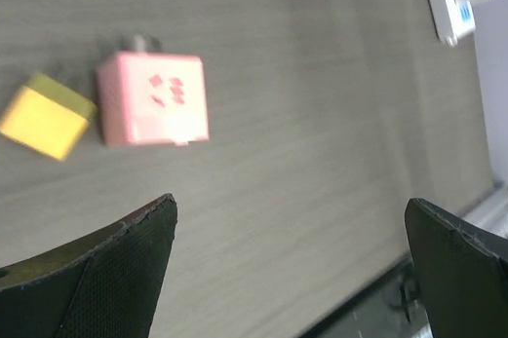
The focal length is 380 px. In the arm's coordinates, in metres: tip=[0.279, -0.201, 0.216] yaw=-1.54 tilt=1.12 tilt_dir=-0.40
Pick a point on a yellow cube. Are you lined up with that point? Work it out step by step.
Yellow cube: at (46, 118)
Spot straight below the gripper: (131, 191)
Error right in the image ~ -0.063 m
Error up in the image ~ 0.047 m
Image right, in the arm's axes = (cos(yaw), sin(yaw)) = (cos(-1.54), sin(-1.54)) = (0.031, -1.000)
Image up, in the arm's axes = (-sin(yaw), cos(yaw)) = (1.000, 0.031)
Move = error right * image right + error up * image up = -0.063 * (0.031, -1.000) + 0.047 * (1.000, 0.031) = (0.045, 0.064) m
Goal = tip + move = (0.279, -0.201) + (0.045, 0.064) = (0.324, -0.137) m
Distance to move = sqrt(0.045**2 + 0.064**2) = 0.078 m
Lined up (within 0.02 m)? 0.078 >= 0.02, so no
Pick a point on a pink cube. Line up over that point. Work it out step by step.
Pink cube: at (152, 93)
Spot straight below the gripper: (131, 191)
Error right in the image ~ -0.007 m, ignoring height (the point only appears right of the landing spot because of the viewpoint)
Error up in the image ~ 0.065 m
Image right, in the arm's axes = (cos(yaw), sin(yaw)) = (cos(-1.54), sin(-1.54)) = (0.031, -1.000)
Image up, in the arm's axes = (-sin(yaw), cos(yaw)) = (1.000, 0.031)
Move = error right * image right + error up * image up = -0.007 * (0.031, -1.000) + 0.065 * (1.000, 0.031) = (0.065, 0.009) m
Goal = tip + move = (0.279, -0.201) + (0.065, 0.009) = (0.344, -0.192) m
Distance to move = sqrt(0.065**2 + 0.009**2) = 0.066 m
Lined up to begin with (within 0.02 m)? 0.066 >= 0.02, so no
